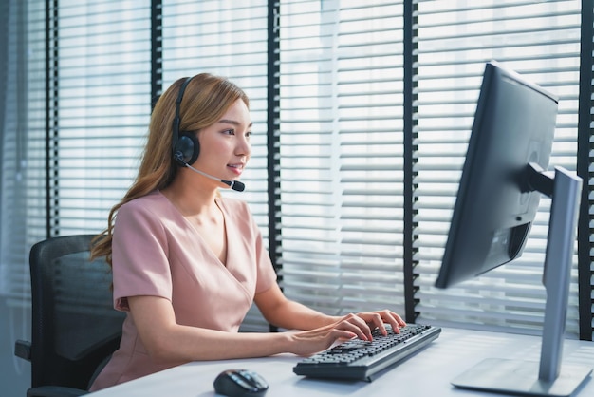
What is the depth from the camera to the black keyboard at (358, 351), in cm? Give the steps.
Edges: (307, 377), (440, 327)
Real span across the line of sight ≈ 29.7 cm
Span in pixels = √((440 − 307)² + (377 − 327)²) = 142 px
Focal length ≈ 650 px
Distance = focal length × real span ÷ span in pixels = 650 × 29.7 ÷ 142 = 136.0 cm
